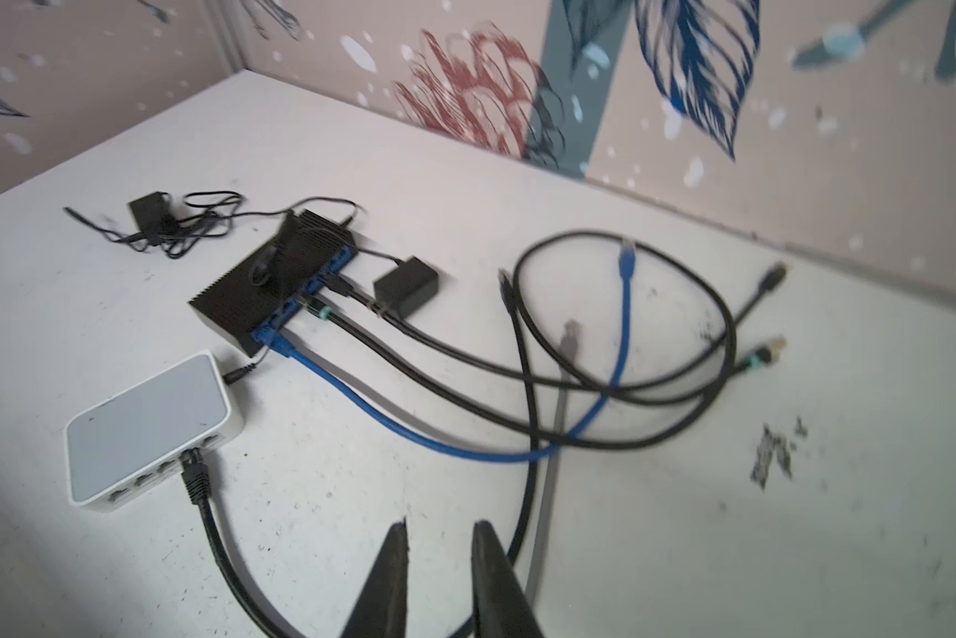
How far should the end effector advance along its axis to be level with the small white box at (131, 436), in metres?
0.139 metres
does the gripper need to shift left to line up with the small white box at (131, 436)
yes
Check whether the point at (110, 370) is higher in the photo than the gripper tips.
yes
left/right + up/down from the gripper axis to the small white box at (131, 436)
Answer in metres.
left by 0.212 metres / down by 0.092 metres
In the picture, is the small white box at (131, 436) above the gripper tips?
yes
